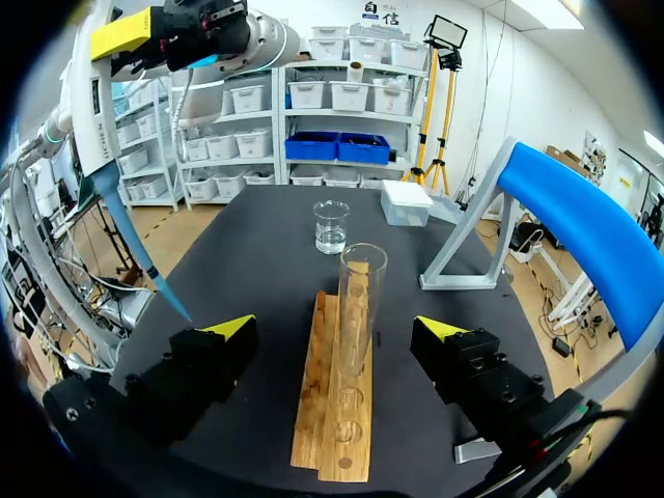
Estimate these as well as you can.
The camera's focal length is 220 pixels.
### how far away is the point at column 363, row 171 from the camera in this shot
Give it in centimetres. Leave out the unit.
216.7

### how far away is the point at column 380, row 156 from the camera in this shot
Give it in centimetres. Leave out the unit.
161.9

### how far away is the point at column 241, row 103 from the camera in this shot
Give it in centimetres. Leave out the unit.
145.0

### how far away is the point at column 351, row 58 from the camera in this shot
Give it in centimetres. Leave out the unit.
125.3

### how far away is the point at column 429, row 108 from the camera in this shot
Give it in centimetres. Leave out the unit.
128.8

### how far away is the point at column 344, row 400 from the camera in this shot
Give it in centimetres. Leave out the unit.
13.8

